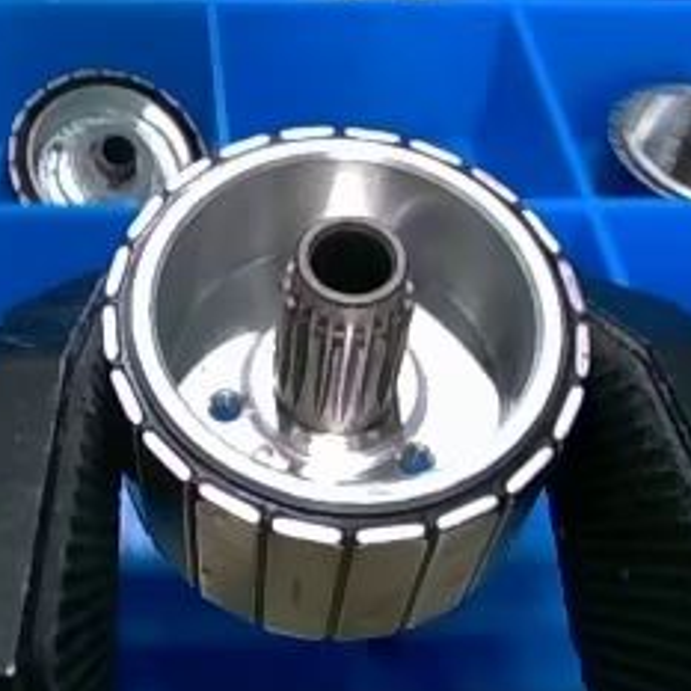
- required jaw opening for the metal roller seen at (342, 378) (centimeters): 3.3
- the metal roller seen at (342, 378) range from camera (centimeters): 8.0
